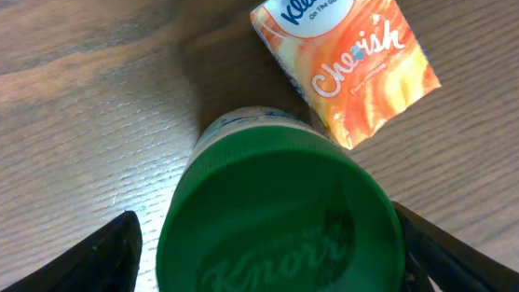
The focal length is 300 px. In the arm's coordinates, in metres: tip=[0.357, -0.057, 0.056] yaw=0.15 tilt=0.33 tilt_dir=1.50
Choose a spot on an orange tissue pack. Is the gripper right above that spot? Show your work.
Orange tissue pack: at (345, 45)
Going straight down, the gripper lands at: (252, 233)
Error right in the picture ≈ 0.040 m
Error up in the picture ≈ 0.064 m
Picture right, in the arm's axes = (cos(yaw), sin(yaw)) = (cos(0.15), sin(0.15)) = (0.989, 0.149)
Picture up, in the arm's axes = (-sin(yaw), cos(yaw)) = (-0.149, 0.989)
Move = error right * picture right + error up * picture up = 0.040 * (0.989, 0.149) + 0.064 * (-0.149, 0.989) = (0.030, 0.069) m
Target = tip + move = (0.357, -0.057) + (0.030, 0.069) = (0.387, 0.012) m
Length of the move = sqrt(0.030^2 + 0.069^2) = 0.075 m
Lined up (within 0.02 m)? 0.075 >= 0.02, so no
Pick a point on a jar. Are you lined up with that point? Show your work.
Jar: at (279, 213)
Going straight down, the gripper lands at: (252, 233)
Error right in the picture ≈ 0.005 m
Error up in the picture ≈ 0.015 m
Picture right, in the arm's axes = (cos(yaw), sin(yaw)) = (cos(0.15), sin(0.15)) = (0.989, 0.149)
Picture up, in the arm's axes = (-sin(yaw), cos(yaw)) = (-0.149, 0.989)
Move = error right * picture right + error up * picture up = 0.005 * (0.989, 0.149) + 0.015 * (-0.149, 0.989) = (0.003, 0.016) m
Target = tip + move = (0.357, -0.057) + (0.003, 0.016) = (0.360, -0.041) m
Length of the move = sqrt(0.003^2 + 0.016^2) = 0.016 m
Lined up (within 0.02 m)? 0.016 < 0.02, so yes
